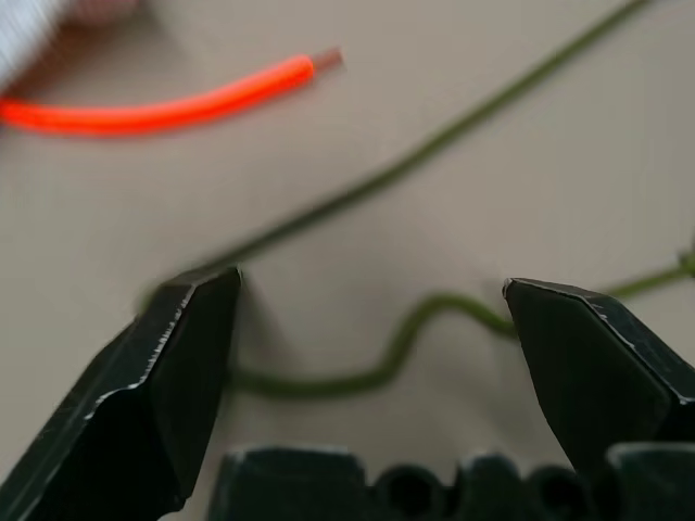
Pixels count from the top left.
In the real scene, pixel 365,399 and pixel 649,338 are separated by 60 millimeters, point to point.
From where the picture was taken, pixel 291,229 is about 110 millimeters away.
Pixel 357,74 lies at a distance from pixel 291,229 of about 54 millimeters.
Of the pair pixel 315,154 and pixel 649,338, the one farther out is pixel 315,154.
